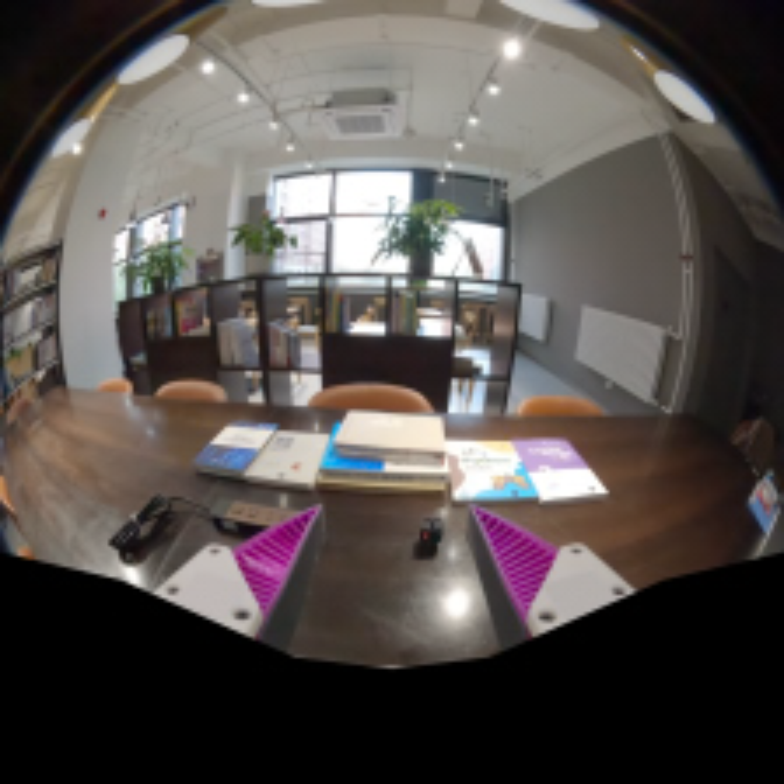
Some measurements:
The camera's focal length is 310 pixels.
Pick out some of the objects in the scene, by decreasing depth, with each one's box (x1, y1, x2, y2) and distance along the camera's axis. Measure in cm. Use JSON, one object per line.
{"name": "white radiator", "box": [518, 294, 550, 343], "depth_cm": 481.1}
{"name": "white radiator", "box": [574, 308, 668, 402], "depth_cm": 242.4}
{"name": "green potted plant", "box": [231, 210, 298, 266], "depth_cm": 180.8}
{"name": "dark wooden bookshelf", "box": [119, 273, 522, 413], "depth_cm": 174.8}
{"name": "green potted plant", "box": [122, 242, 192, 294], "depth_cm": 167.9}
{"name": "green potted plant", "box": [371, 196, 458, 276], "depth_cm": 161.7}
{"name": "orange chair", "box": [154, 378, 228, 402], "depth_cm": 109.0}
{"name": "orange chair", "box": [518, 396, 606, 416], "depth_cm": 107.1}
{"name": "orange chair", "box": [308, 382, 434, 413], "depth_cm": 106.5}
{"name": "book", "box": [245, 430, 329, 490], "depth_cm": 70.8}
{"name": "book", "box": [192, 420, 276, 480], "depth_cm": 70.3}
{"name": "book", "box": [336, 410, 444, 466], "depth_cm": 68.7}
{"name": "book", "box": [448, 441, 539, 504], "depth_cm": 68.3}
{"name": "book", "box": [511, 438, 609, 504], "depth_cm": 68.2}
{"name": "book", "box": [322, 424, 448, 483], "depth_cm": 62.8}
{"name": "book", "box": [315, 472, 448, 494], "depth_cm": 61.9}
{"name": "small black object", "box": [420, 518, 441, 556], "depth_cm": 46.7}

